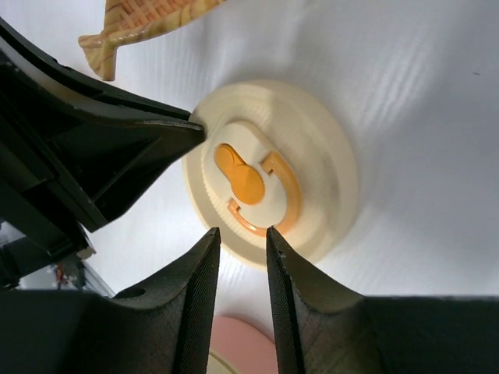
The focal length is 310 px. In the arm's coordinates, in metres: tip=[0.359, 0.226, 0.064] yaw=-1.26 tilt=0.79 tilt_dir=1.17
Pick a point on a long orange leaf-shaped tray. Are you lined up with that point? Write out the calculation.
Long orange leaf-shaped tray: at (141, 19)
Where the gripper would land if lowered vertically: (276, 208)
Offset right in the image: about -0.075 m
Offset up in the image: about 0.098 m
Image right, in the arm's axes = (cos(yaw), sin(yaw)) = (cos(-1.26), sin(-1.26)) = (0.306, -0.952)
Image up, in the arm's axes = (-sin(yaw), cos(yaw)) = (0.952, 0.306)
Move = offset right * image right + offset up * image up = -0.075 * (0.306, -0.952) + 0.098 * (0.952, 0.306) = (0.070, 0.101) m
Target = tip + move = (0.359, 0.226) + (0.070, 0.101) = (0.429, 0.327) m
Length of the move = sqrt(0.070^2 + 0.101^2) = 0.123 m
Lined up (within 0.02 m)? 0.123 >= 0.02, so no
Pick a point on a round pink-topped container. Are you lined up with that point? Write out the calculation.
Round pink-topped container: at (242, 343)
Where the gripper would land if lowered vertically: (276, 208)
Offset right in the image: about -0.025 m
Offset up in the image: about -0.123 m
Image right, in the arm's axes = (cos(yaw), sin(yaw)) = (cos(-1.26), sin(-1.26)) = (0.306, -0.952)
Image up, in the arm's axes = (-sin(yaw), cos(yaw)) = (0.952, 0.306)
Move = offset right * image right + offset up * image up = -0.025 * (0.306, -0.952) + (-0.123) * (0.952, 0.306) = (-0.125, -0.014) m
Target = tip + move = (0.359, 0.226) + (-0.125, -0.014) = (0.234, 0.212) m
Length of the move = sqrt((-0.125)^2 + (-0.014)^2) = 0.126 m
Lined up (within 0.02 m)? 0.126 >= 0.02, so no
